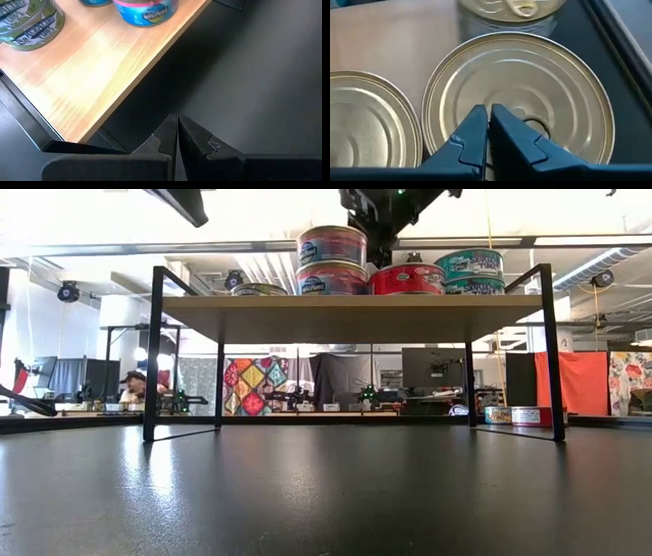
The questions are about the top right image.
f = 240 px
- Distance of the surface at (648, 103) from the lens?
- 14.9 in
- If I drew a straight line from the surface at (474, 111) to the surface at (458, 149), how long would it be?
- 1.2 in
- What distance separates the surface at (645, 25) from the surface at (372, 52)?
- 69.5 in
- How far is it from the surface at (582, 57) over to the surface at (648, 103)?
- 4.4 in
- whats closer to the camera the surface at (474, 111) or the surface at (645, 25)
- the surface at (474, 111)
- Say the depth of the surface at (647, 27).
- 62.1 in
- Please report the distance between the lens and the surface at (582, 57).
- 16.2 in
